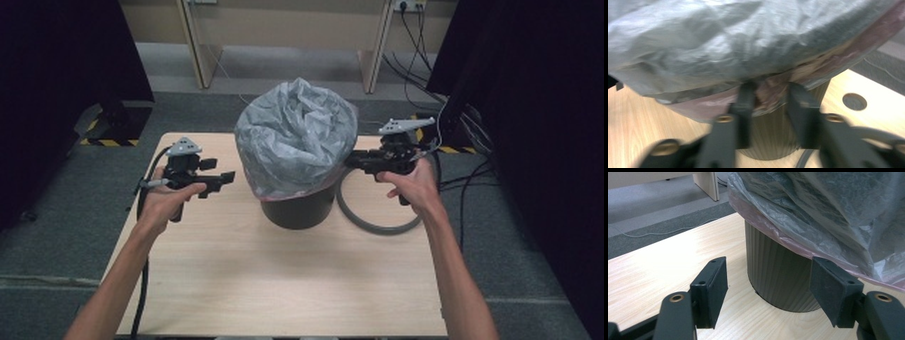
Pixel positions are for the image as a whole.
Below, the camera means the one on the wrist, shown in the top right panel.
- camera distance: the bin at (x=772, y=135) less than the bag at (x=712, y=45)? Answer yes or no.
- no
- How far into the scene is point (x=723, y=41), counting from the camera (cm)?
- approx. 7.9 cm
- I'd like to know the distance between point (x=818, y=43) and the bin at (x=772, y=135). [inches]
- approx. 6.0 in
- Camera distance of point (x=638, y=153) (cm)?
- approx. 34.3 cm
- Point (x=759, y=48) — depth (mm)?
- approx. 94 mm
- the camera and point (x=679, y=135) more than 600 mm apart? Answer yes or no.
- no
